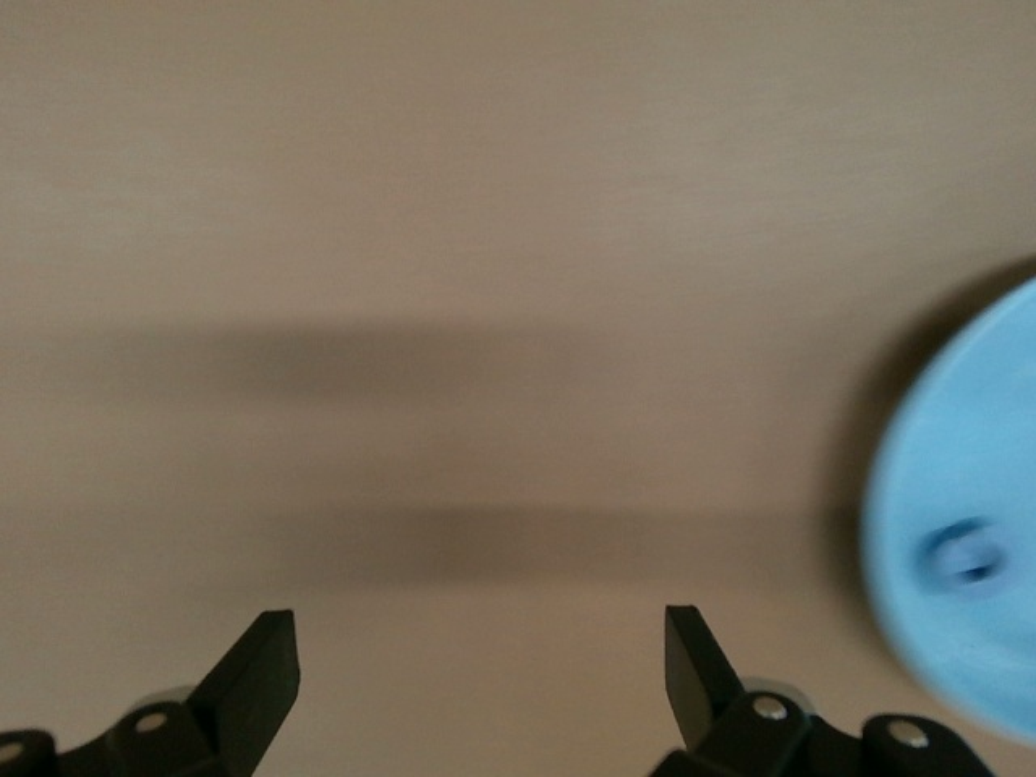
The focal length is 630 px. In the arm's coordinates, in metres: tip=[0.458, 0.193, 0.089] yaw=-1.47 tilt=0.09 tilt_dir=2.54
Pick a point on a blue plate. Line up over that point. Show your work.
Blue plate: pixel (951, 492)
Going straight down, the gripper lands at: (506, 494)
Error right in the picture ≈ 0.176 m
Error up in the picture ≈ 0.002 m
Picture right, in the arm's axes = (cos(yaw), sin(yaw)) = (cos(-1.47), sin(-1.47)) = (0.101, -0.995)
Picture up, in the arm's axes = (-sin(yaw), cos(yaw)) = (0.995, 0.101)
Move = error right * picture right + error up * picture up = 0.176 * (0.101, -0.995) + 0.002 * (0.995, 0.101) = (0.020, -0.175) m
Target = tip + move = (0.458, 0.193) + (0.020, -0.175) = (0.478, 0.018) m
Distance to move = sqrt(0.020^2 + (-0.175)^2) = 0.176 m
Lined up already (within 0.02 m)? 0.176 >= 0.02, so no
